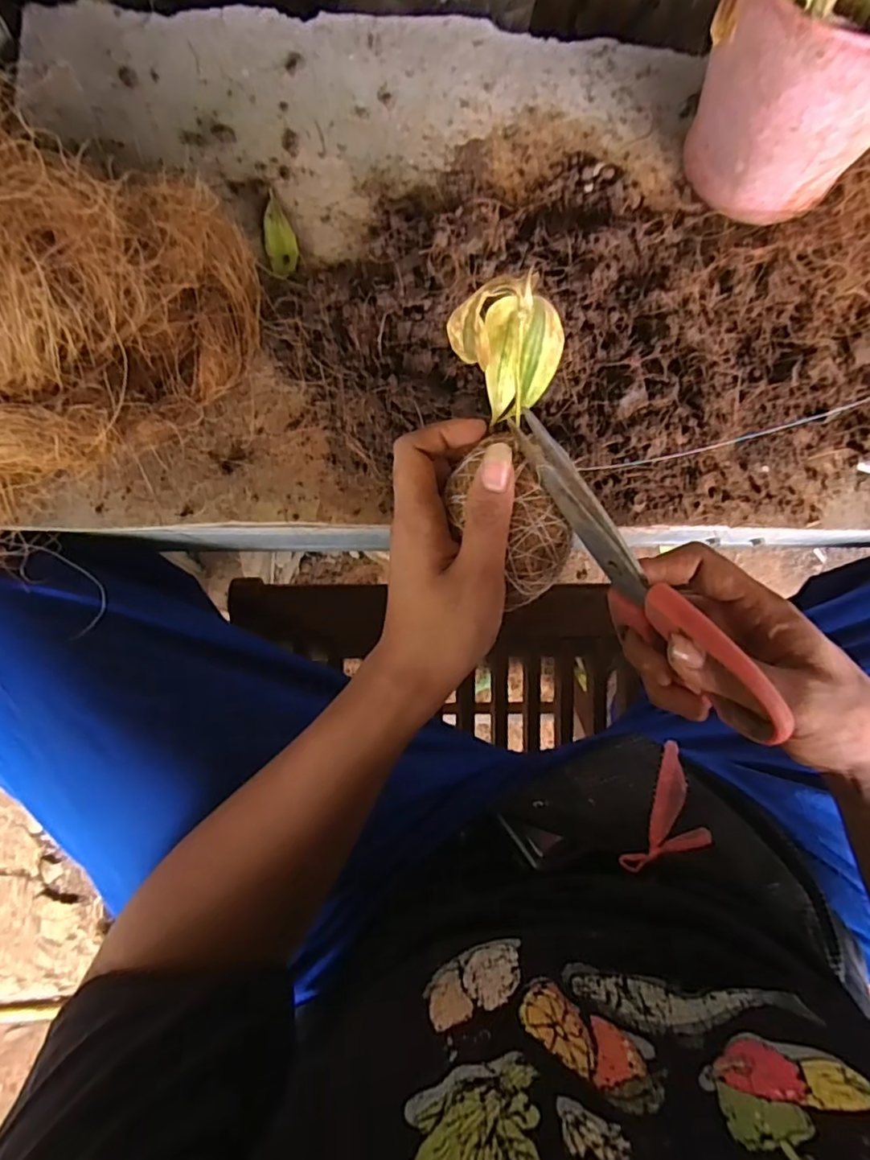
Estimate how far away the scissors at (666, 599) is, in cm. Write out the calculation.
Opposite edges: (511, 428), (788, 740)
True size parallel to the image plane ≈ 19.7 cm
Apparent size = √((788 - 511)² + (740 - 428)²) = 417 px
Focal length ≈ 600 px
Distance = focal length × true size / apparent size = 600 × 19.7 / 417 = 28.3 cm
